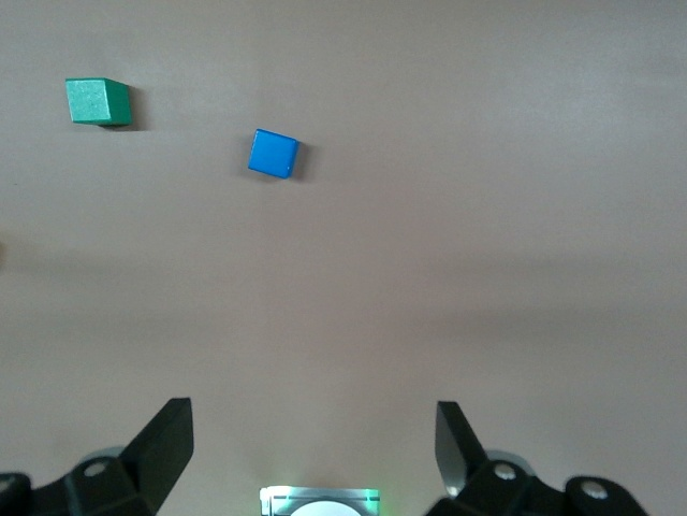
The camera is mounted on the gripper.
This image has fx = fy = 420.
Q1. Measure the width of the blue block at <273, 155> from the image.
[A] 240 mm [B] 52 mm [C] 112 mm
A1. B

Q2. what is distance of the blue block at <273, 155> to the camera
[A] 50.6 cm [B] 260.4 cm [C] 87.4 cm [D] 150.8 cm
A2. A

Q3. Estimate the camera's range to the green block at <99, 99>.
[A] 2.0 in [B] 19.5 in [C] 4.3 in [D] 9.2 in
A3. B

